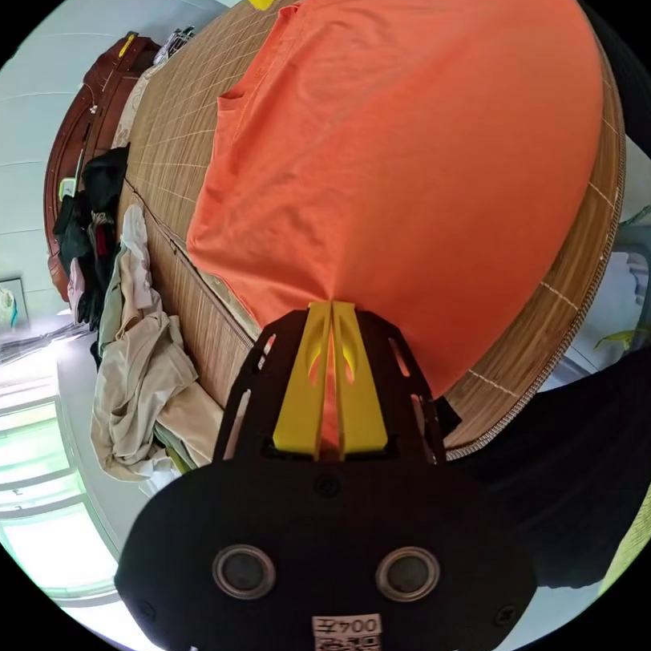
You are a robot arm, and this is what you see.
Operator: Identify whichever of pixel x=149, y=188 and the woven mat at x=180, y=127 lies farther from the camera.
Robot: Pixel x=149, y=188.
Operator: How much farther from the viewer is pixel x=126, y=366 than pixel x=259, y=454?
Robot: 13.1 inches.
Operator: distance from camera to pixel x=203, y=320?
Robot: 16.0 inches.
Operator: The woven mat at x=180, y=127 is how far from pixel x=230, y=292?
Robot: 22.4 inches.
